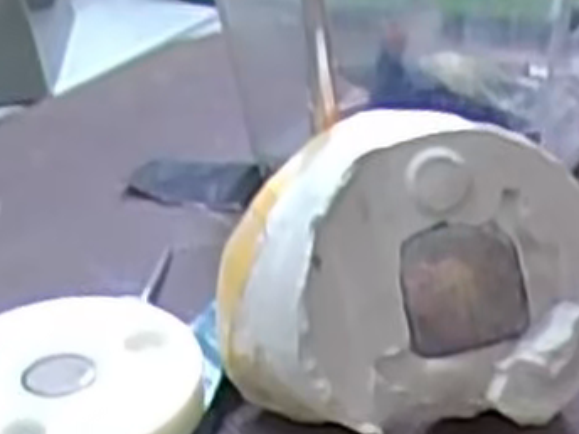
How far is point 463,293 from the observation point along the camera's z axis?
8.97 inches

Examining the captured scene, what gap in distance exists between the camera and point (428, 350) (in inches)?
8.97

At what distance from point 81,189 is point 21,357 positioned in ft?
0.370

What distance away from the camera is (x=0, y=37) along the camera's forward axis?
42.3cm

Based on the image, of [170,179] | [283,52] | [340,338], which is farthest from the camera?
[283,52]

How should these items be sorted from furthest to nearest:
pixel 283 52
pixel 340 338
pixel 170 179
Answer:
pixel 283 52 > pixel 170 179 > pixel 340 338

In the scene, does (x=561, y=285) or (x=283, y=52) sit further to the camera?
(x=283, y=52)

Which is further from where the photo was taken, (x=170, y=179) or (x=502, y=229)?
(x=170, y=179)

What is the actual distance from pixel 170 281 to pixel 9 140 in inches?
4.23

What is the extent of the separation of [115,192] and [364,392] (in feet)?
0.477

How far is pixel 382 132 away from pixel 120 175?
136 mm

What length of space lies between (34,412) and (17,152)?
0.161 meters

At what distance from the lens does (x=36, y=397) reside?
23.7 centimetres

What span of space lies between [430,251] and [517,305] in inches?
0.77

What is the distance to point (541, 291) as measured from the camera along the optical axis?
0.233m

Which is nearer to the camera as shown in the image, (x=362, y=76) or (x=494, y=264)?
(x=494, y=264)

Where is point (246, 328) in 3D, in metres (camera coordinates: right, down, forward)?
(-0.008, 0.020, 0.233)

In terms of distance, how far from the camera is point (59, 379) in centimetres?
24.2

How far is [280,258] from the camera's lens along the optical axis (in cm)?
22.5

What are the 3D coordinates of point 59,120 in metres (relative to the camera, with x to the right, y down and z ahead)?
(-0.073, -0.031, 0.401)

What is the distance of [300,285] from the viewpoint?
217 millimetres

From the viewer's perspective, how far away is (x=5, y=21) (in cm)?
42.3

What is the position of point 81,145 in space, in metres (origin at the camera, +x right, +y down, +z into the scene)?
(-0.063, -0.022, 0.383)
